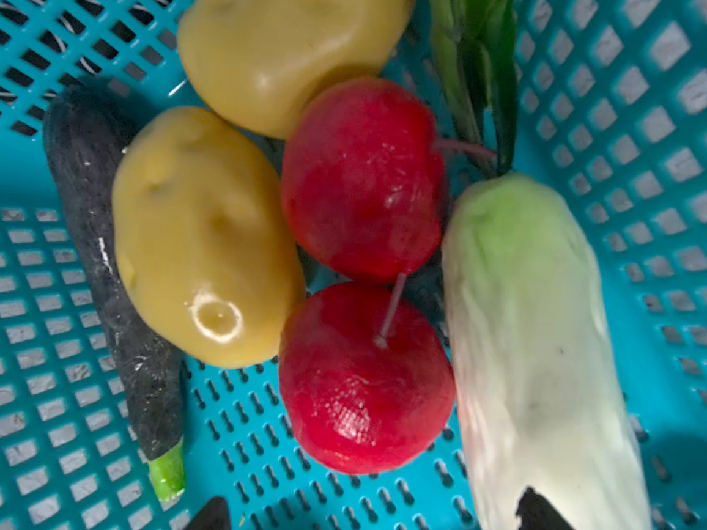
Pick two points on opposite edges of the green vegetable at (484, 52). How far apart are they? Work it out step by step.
True span: about 2.3 cm
Edges: (431, 51), (515, 53)
Span in pixels = sqrt((515 - 431)^2 + (53 - 51)^2) = 84 px
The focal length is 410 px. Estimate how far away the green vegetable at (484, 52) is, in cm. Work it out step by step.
Depth = focal length * true span / span in pixels = 410 * 2.3 / 84 = 11.2 cm
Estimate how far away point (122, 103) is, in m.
0.185
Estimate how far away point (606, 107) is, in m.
0.108
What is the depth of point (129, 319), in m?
0.173
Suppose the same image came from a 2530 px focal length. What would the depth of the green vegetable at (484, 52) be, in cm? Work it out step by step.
Depth = focal length * true span / span in pixels = 2530 * 2.3 / 84 = 69.3 cm
